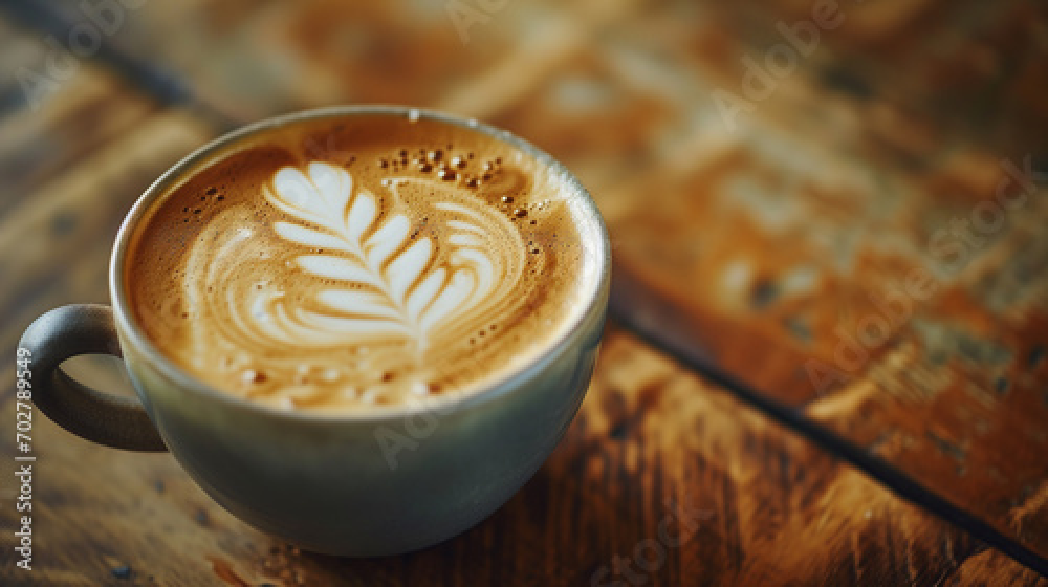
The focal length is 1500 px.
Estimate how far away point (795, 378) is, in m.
0.395
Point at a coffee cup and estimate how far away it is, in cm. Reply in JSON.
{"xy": [344, 325], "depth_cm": 32.7}
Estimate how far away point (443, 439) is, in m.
0.305
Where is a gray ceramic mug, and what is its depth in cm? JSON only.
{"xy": [328, 451], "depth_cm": 30.2}
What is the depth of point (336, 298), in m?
0.334
